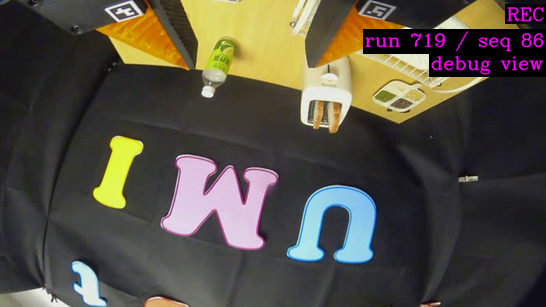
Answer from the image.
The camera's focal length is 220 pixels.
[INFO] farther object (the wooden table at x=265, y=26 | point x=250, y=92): point x=250, y=92
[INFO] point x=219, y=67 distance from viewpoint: 47 centimeters
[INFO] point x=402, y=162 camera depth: 81 centimeters
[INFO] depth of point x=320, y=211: 72 centimeters
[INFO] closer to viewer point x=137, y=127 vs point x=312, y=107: point x=312, y=107
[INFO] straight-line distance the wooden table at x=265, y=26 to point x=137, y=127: 60 centimeters
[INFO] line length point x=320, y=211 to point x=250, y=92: 54 centimeters
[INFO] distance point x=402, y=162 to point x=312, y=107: 53 centimeters
